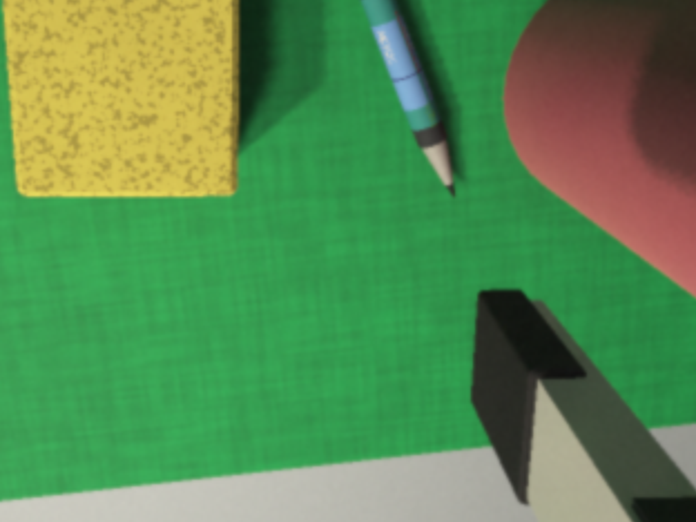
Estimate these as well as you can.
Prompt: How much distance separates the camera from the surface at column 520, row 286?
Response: 29.3 cm

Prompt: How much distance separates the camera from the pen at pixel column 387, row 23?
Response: 23.7 cm

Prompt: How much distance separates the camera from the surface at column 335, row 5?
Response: 24.2 cm

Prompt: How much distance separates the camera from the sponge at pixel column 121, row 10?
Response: 19.8 cm

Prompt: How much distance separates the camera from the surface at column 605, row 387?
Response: 11.7 cm

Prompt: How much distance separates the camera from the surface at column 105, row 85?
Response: 20.5 cm

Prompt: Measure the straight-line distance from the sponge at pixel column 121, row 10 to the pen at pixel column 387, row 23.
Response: 8.4 cm

